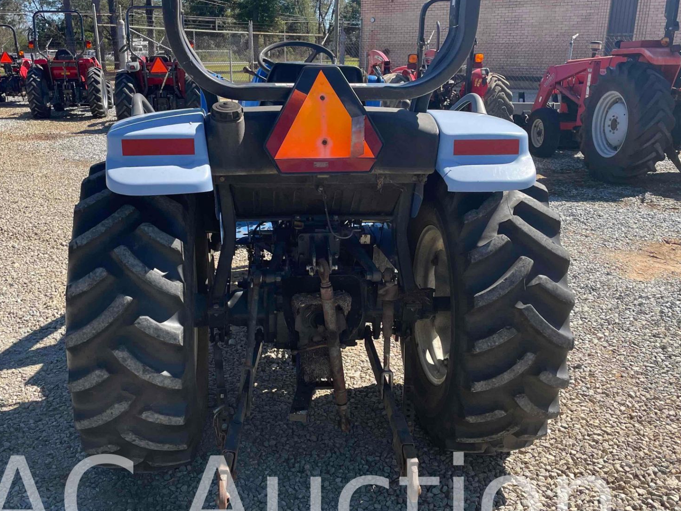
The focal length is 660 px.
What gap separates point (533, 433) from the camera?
8.84 feet

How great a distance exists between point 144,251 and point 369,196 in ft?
3.26

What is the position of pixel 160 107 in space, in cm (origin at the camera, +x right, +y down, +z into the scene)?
(-372, -305, 1365)

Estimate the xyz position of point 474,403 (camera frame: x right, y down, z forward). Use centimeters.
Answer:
(52, 58, 261)

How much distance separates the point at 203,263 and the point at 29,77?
14356mm

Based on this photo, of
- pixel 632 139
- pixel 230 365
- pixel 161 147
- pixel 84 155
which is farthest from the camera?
pixel 84 155

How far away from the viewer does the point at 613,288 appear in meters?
5.24

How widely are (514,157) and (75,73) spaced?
15.5 metres

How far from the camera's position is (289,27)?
34.4 metres

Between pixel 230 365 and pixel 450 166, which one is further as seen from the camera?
pixel 230 365

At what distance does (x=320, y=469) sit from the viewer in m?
2.90

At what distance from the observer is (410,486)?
2374 mm

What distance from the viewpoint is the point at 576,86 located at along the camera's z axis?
1073 centimetres

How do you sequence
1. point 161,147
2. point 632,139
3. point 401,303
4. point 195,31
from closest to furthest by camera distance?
point 161,147 → point 401,303 → point 632,139 → point 195,31

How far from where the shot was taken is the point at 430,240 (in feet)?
10.3

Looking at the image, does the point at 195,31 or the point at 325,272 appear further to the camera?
the point at 195,31

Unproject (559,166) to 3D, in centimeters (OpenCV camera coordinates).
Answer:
(335, -136, 1043)

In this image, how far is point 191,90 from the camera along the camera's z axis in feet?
38.0

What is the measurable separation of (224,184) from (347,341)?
0.90 metres

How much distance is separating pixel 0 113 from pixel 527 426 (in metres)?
17.3

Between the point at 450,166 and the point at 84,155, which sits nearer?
the point at 450,166

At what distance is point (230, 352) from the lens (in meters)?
3.96

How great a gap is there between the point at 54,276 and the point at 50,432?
2483 millimetres
